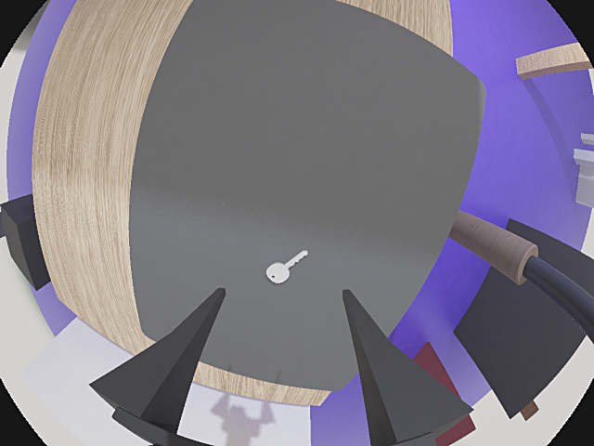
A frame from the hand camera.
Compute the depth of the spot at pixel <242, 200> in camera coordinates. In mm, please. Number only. 221
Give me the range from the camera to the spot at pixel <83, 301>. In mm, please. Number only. 299
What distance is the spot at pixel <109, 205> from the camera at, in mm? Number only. 227
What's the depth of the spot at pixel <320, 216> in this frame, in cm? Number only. 22.5
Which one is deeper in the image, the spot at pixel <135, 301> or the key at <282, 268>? spot at pixel <135, 301>
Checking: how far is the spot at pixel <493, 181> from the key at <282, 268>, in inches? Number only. 49.6
